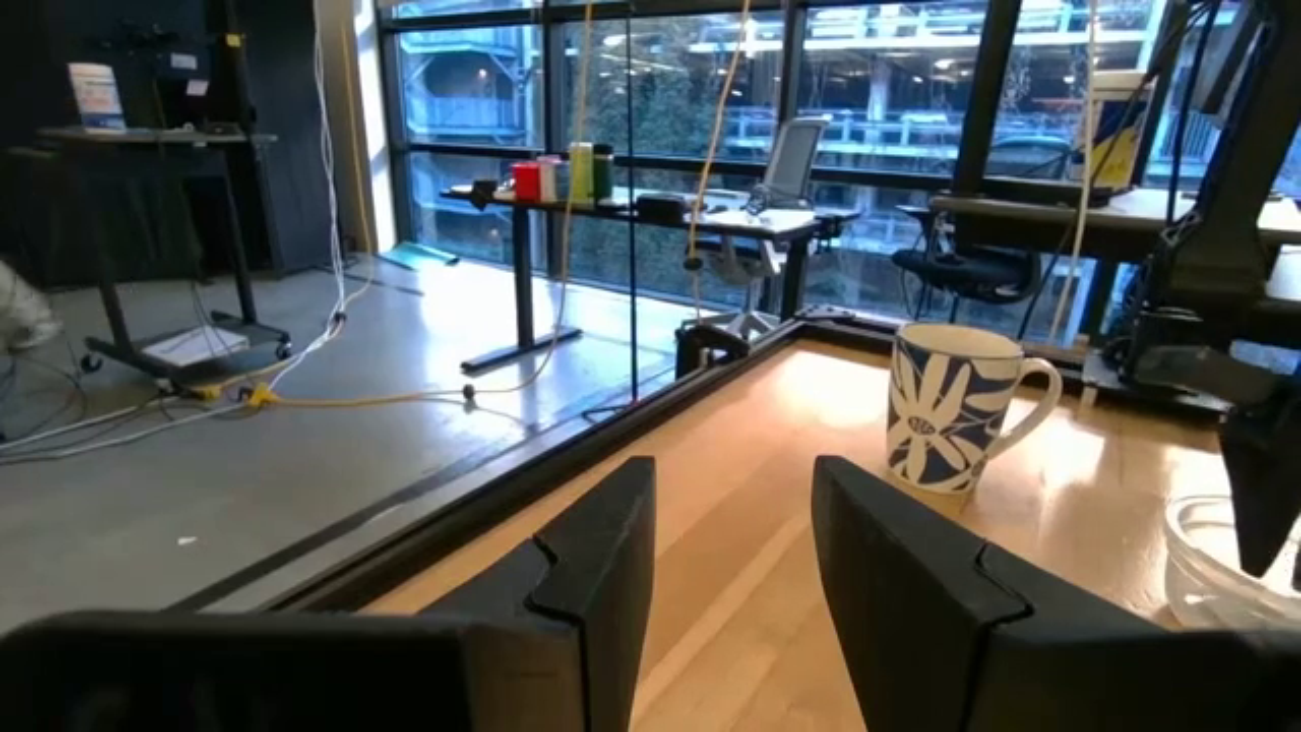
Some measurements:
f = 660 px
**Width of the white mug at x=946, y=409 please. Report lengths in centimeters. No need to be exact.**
Close to 11 cm.

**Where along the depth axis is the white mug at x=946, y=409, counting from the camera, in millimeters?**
Around 451 mm.

